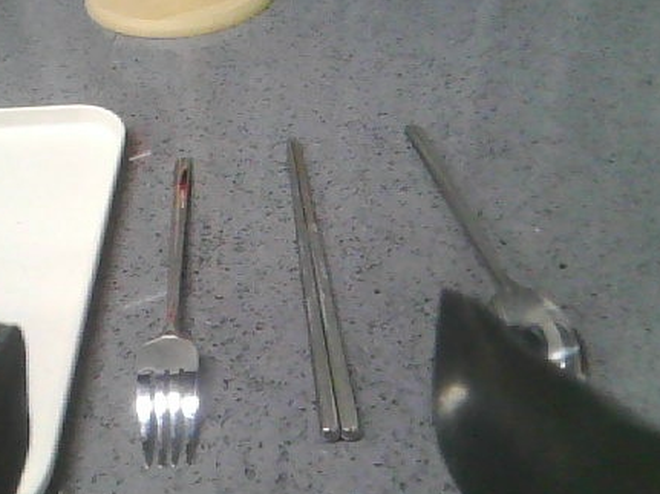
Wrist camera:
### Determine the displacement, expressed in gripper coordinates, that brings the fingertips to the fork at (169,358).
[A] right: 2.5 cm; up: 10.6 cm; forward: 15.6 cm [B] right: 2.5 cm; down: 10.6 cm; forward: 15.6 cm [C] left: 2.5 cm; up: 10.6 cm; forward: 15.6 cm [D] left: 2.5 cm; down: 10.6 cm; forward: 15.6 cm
D

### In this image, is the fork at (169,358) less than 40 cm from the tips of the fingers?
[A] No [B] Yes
B

